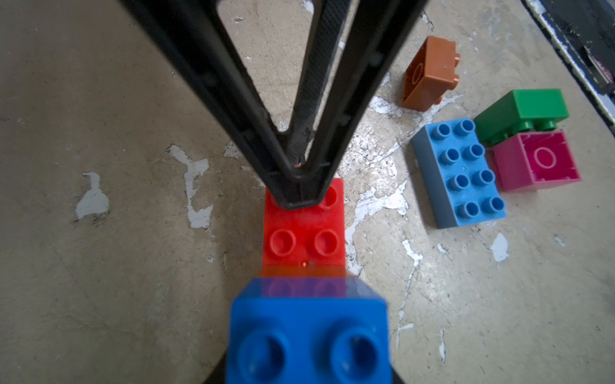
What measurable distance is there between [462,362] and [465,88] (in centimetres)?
18.1

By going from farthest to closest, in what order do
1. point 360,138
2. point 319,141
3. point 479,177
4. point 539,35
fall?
point 539,35 > point 360,138 > point 479,177 > point 319,141

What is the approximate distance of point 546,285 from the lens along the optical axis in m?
0.138

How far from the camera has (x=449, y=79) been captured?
0.136 m

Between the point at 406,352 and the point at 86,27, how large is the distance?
1.076 feet

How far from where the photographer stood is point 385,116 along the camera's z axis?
0.539 ft

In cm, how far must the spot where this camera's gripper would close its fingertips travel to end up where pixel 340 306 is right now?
5.8

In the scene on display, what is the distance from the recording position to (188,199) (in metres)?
0.146

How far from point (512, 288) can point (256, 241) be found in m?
0.166

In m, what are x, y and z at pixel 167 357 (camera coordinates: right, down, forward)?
(-0.080, 0.091, 0.124)

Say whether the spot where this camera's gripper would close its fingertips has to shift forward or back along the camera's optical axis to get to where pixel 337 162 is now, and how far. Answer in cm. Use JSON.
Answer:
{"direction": "back", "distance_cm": 2.7}

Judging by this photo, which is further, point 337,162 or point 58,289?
point 58,289

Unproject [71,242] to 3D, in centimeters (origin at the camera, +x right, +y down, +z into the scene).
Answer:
(-14.9, 3.2, 13.8)

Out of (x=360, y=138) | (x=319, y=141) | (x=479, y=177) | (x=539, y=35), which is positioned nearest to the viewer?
(x=319, y=141)

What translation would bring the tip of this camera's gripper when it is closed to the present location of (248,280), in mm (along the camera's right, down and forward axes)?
(-35, 3, 39)

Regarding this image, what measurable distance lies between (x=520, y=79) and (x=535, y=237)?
0.121 meters

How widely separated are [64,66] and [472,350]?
0.342m

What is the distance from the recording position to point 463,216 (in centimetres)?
12.7

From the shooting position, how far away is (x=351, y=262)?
0.138m

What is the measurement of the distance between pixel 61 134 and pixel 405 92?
0.840ft

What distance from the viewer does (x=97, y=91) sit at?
0.164 m

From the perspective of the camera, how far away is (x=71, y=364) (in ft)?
0.401

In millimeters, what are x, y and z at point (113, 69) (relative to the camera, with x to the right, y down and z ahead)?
(-150, -87, 168)

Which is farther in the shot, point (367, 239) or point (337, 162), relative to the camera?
point (367, 239)

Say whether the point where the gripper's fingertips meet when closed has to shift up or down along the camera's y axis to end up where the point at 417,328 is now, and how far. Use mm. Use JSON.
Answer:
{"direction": "down", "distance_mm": 29}

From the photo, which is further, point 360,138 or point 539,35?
point 539,35

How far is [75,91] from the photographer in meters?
0.163
